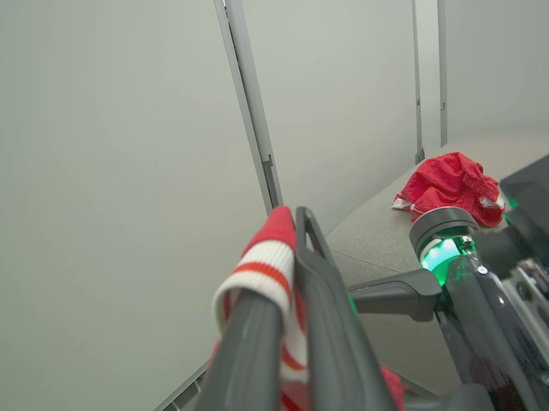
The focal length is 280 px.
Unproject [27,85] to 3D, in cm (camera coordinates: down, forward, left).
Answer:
(-18.2, 43.1, 37.4)

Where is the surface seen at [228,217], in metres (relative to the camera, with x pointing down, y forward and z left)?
(0.030, 0.712, 0.114)

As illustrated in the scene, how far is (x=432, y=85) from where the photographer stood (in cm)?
131.9

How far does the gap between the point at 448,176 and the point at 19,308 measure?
755 mm

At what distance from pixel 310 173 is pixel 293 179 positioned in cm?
8.1

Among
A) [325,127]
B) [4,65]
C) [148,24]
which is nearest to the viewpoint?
[4,65]

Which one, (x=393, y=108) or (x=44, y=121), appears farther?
(x=393, y=108)

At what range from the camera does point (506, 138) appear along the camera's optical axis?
86.9 cm

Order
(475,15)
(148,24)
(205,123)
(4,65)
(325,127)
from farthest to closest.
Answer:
(475,15), (325,127), (205,123), (148,24), (4,65)

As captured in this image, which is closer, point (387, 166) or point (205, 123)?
point (205, 123)

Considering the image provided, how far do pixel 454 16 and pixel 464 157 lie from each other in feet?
3.480

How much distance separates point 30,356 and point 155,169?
374 mm

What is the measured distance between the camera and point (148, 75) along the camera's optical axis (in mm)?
545

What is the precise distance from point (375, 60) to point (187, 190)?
3.084 ft

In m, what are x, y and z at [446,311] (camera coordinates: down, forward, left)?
(0.053, 0.131, -0.084)

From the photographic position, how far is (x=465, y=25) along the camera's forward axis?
3.542ft

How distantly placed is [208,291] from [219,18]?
25.16 inches

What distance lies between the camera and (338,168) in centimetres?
101.3

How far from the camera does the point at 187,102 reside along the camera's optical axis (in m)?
0.605

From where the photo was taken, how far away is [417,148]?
59.81 inches

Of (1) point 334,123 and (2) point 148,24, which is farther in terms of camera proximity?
(1) point 334,123

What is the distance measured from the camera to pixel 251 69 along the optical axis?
2.306 ft

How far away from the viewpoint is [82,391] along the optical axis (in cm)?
53.5
